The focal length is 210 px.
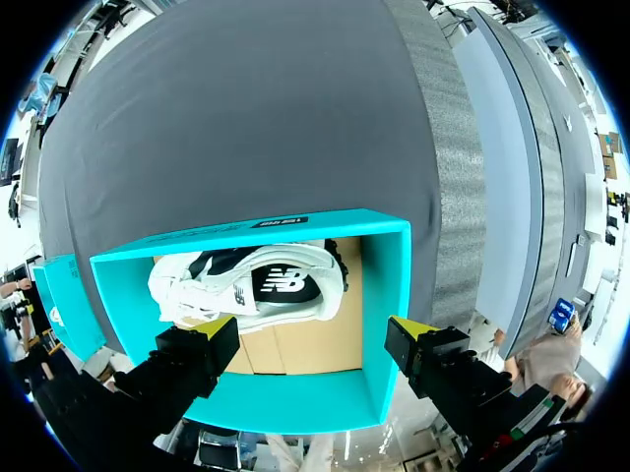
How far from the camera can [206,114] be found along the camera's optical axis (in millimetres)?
247

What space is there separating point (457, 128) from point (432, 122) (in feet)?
0.19

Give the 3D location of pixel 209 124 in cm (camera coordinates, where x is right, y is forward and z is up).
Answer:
(-15.8, 25.1, 17.7)

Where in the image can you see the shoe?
[256, 284]

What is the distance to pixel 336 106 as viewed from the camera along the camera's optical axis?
0.25 m

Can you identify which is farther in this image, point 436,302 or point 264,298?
point 436,302

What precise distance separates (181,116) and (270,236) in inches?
11.42

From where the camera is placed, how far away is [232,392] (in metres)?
0.28

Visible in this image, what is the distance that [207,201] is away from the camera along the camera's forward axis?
27.5cm

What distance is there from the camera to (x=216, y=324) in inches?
3.49

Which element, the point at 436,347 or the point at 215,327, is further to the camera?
the point at 215,327

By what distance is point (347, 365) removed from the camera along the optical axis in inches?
13.02

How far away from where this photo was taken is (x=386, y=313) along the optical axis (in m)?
0.20

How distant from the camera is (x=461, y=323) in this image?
0.33 m

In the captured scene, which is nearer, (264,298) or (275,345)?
(264,298)

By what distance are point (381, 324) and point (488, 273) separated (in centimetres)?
30.2

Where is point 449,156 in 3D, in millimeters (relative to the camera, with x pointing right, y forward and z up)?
(223, 268, 138)

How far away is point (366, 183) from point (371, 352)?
24.4 cm
